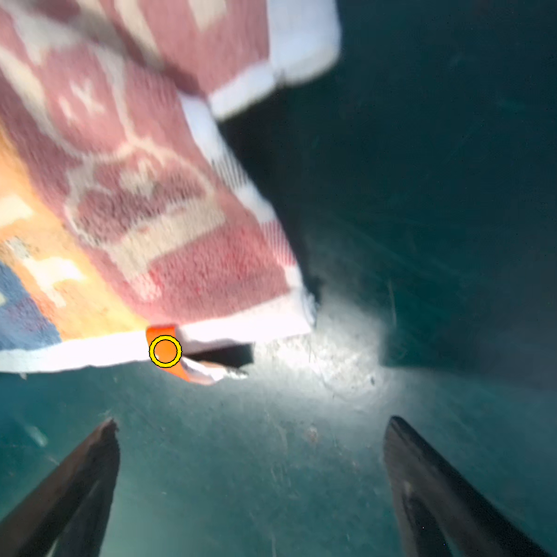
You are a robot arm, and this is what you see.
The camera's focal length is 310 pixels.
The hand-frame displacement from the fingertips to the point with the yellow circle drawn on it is 0.03 meters left, 0.00 meters up and 0.04 meters forward.
